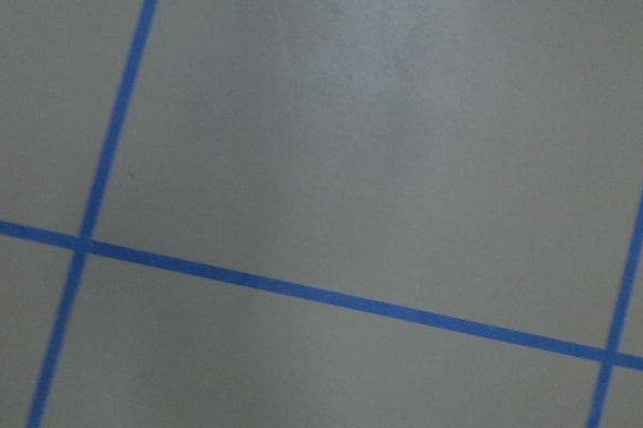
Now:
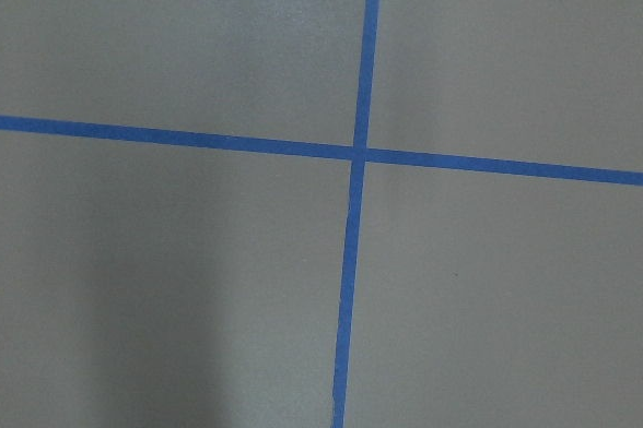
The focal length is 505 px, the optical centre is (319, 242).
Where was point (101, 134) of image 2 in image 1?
[366, 306]
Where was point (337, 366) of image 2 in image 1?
out of view
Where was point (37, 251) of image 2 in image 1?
[289, 410]
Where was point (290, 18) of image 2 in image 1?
[558, 218]
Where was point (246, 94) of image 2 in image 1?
[507, 285]
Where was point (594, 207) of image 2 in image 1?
out of view
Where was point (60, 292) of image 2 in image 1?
out of view
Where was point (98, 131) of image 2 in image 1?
[365, 303]
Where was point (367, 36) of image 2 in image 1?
[627, 244]
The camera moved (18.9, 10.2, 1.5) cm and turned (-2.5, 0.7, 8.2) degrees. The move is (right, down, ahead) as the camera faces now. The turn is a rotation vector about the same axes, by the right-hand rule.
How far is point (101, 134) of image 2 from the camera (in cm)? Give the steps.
In image 1: (366, 306)
Lens distortion: small
Without the rotation = (366, 306) rotated by (2.5, -0.7, -8.2) degrees = (367, 277)
Shift in x = 367 − 101 = 266 px
Pixels from centre = 367 − 319 = 48 px
Depth = (focal length × move right − pixels from centre × move ahead) ÷ shift = (505 × 18.9 − 48 × 1.5) ÷ 266 = (9544.5 − 72) ÷ 266 = 9472.5 ÷ 266 = 35.6 cm
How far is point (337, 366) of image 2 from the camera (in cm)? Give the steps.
In image 1: out of view, so can't triangulate
Estimated depth ≈ 37.4 cm
